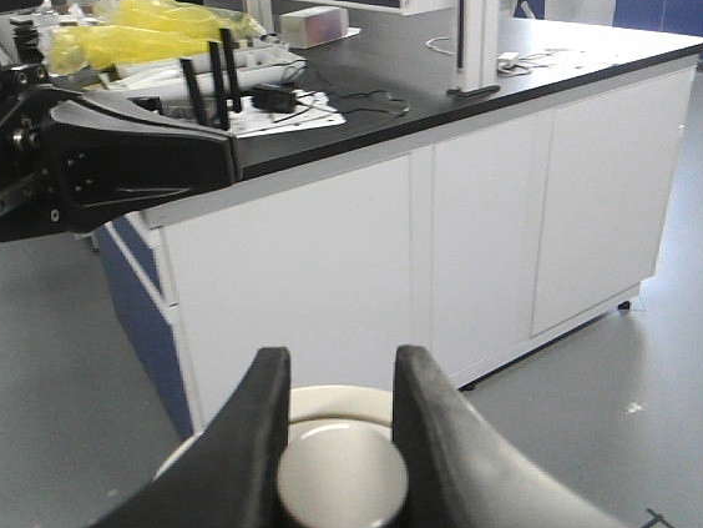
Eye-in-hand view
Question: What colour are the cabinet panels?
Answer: The cabinet panels are white.

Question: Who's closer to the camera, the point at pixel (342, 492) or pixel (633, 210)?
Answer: point at pixel (342, 492)

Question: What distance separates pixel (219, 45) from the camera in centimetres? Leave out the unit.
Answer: 113

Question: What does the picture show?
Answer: A wrist or gripper camera view of a room with a long counter, with gripper fingers around a pale rounded object at the bottom.

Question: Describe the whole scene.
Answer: A long dark-topped counter with white panels stands on a grey floor, with cables, yellow plastic-like material and other items on top. Two dark gripper fingers reach in from the bottom around a pale, rounded object. Another dark, jaw-like mechanical part extends in from the left.

